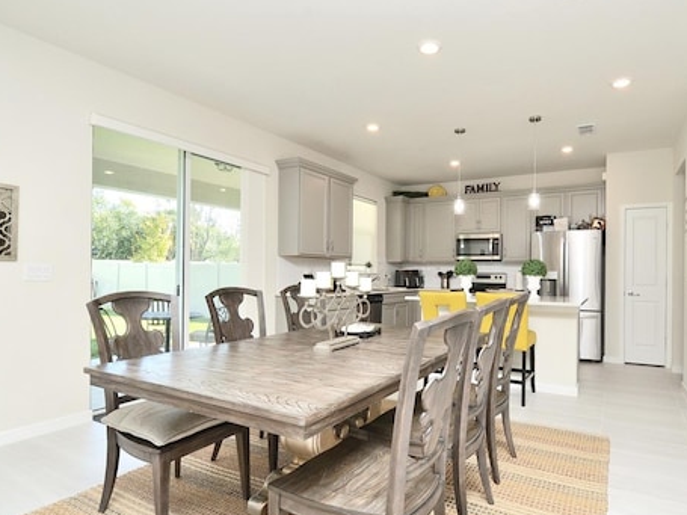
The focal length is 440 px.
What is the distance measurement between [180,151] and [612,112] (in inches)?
156

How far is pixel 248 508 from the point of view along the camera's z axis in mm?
2061

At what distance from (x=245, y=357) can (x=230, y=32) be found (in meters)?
2.02

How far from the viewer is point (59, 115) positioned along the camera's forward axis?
3.30m

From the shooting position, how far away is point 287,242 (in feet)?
16.3

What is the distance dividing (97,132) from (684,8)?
406 cm

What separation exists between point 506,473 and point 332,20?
9.10 feet

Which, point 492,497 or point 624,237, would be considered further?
point 624,237

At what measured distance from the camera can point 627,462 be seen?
2.40 metres

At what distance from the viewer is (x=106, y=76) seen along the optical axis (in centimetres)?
351

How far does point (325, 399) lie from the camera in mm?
1378

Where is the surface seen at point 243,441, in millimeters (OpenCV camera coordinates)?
(-458, 870, 2137)

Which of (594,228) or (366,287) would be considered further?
(594,228)

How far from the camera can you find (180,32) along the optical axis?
9.39ft

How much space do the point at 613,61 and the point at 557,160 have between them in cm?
284

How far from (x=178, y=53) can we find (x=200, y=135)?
3.52 feet

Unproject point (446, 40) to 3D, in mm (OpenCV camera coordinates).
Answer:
(659, -1380, 2692)

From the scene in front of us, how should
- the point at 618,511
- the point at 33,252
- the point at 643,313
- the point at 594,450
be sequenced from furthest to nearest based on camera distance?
the point at 643,313 → the point at 33,252 → the point at 594,450 → the point at 618,511

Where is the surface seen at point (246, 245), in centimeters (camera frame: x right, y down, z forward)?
(-101, -13, 481)

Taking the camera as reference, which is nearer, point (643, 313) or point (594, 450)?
point (594, 450)

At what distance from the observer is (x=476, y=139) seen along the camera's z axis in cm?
476

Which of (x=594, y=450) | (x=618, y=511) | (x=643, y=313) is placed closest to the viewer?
(x=618, y=511)

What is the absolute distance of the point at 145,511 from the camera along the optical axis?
2.15 meters
